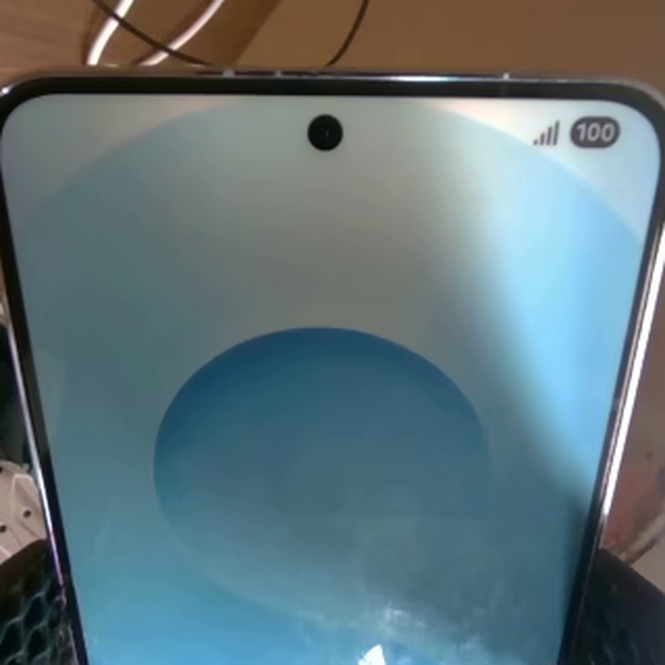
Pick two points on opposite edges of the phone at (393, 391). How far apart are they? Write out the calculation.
Real span ≈ 7.2 cm
Edge pixels: (23, 391), (632, 391)
Span in pixels = 632 − 23 = 609 px
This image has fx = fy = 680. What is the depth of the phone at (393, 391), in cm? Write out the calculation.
Depth = focal length × real span / span in pixels = 680 × 7.2 / 609 = 8.0 cm
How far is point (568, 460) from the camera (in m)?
0.082
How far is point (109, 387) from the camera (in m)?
0.079
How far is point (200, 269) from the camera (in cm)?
7.4
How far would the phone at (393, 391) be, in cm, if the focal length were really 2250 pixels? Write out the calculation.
Depth = focal length × real span / span in pixels = 2250 × 7.2 / 609 = 26.6 cm
